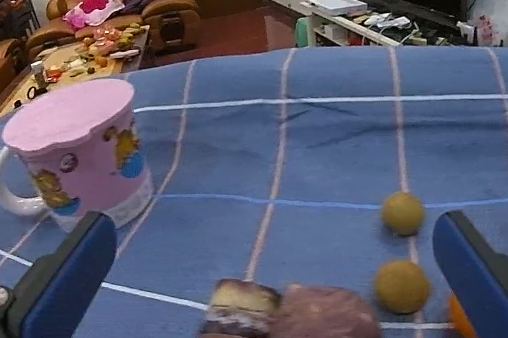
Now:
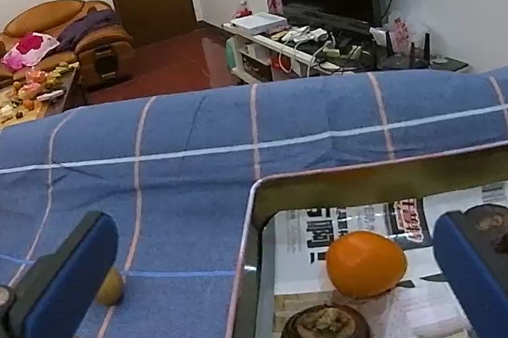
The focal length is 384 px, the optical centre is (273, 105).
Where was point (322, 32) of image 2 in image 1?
[406, 21]
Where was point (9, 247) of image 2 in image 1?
[232, 187]
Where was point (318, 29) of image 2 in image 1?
[402, 17]
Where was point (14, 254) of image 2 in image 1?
[247, 193]
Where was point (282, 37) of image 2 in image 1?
[364, 21]
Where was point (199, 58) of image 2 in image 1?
[260, 36]
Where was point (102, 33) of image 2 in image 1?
[170, 0]
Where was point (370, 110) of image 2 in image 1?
out of view
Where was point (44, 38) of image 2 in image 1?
[109, 0]
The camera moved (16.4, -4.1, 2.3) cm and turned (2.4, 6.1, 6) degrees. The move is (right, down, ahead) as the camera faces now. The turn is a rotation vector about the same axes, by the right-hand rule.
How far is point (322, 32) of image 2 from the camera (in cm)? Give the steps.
In image 1: (406, 21)
Lens distortion: too large to triangulate
Estimated depth: about 171.2 cm
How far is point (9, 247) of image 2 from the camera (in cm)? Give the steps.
In image 1: (232, 187)
Lens distortion: too large to triangulate
Estimated depth: about 24.1 cm
